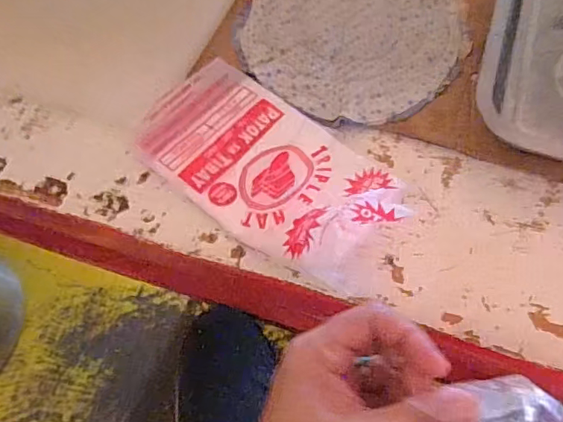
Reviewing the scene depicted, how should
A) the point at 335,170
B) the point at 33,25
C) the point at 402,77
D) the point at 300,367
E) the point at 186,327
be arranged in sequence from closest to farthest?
1. the point at 300,367
2. the point at 335,170
3. the point at 402,77
4. the point at 33,25
5. the point at 186,327

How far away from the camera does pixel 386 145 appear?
37.1cm

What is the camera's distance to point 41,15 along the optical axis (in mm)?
648

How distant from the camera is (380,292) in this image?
32.0 cm

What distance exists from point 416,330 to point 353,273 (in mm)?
86

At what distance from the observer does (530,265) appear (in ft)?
1.019

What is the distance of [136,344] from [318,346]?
3.268 feet

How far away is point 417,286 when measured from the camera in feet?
1.049

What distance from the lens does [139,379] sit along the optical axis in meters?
1.132

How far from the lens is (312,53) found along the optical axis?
402mm

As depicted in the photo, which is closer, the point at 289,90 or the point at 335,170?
the point at 335,170

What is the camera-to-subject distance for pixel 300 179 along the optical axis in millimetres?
348

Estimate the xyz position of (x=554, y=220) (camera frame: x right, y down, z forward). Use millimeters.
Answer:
(190, 7, 320)

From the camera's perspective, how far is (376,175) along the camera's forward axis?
0.340 meters

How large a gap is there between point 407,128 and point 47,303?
110.4cm

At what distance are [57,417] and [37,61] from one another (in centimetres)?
78.1

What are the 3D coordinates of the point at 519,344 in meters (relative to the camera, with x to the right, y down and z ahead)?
(0.148, 0.084, 0.290)

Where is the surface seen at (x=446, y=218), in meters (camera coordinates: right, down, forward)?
(0.117, 0.006, 0.337)

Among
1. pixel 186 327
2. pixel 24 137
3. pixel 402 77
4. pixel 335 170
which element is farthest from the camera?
pixel 186 327

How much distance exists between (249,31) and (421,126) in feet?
0.549

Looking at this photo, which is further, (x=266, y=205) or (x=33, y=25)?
(x=33, y=25)

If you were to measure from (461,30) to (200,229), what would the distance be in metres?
0.262

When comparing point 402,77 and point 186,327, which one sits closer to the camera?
point 402,77
